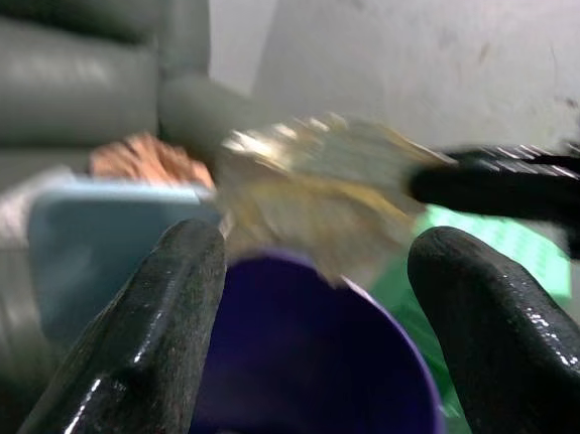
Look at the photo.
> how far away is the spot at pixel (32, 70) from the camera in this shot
79.6 centimetres
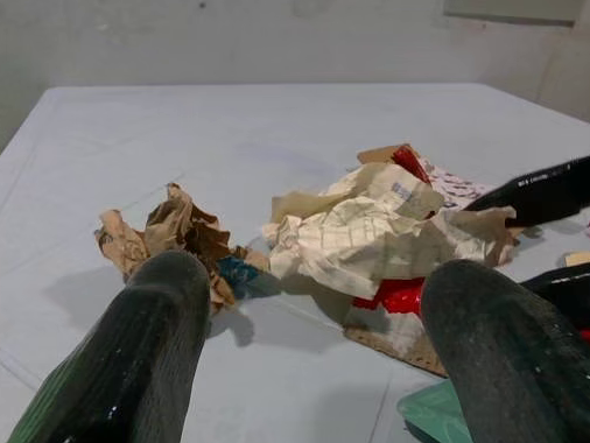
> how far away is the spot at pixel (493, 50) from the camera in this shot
89.2 centimetres
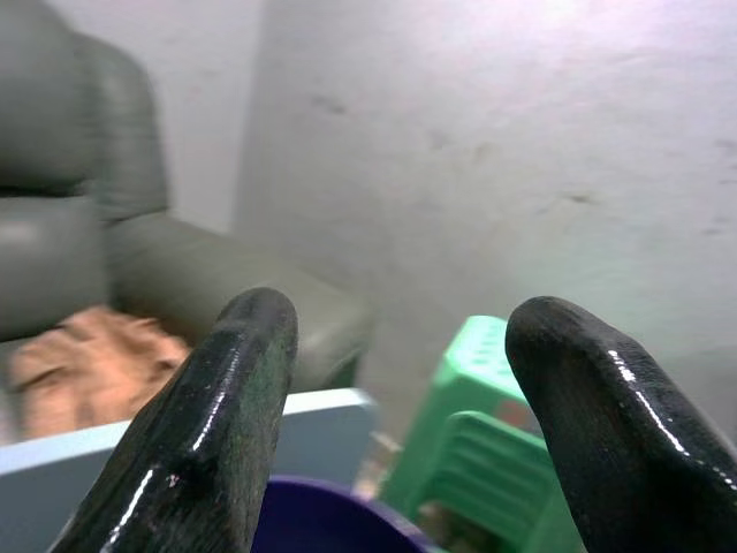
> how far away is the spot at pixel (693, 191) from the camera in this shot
78.7 centimetres
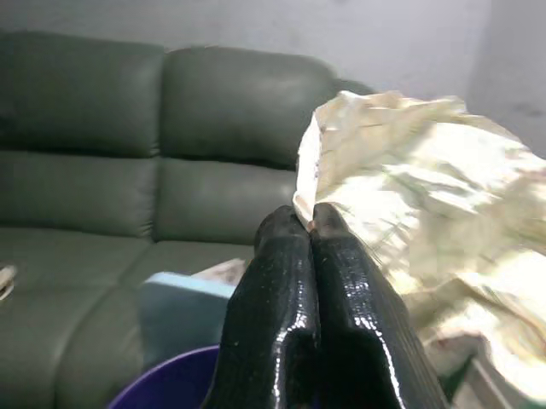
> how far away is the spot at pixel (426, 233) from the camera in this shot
12.7 centimetres
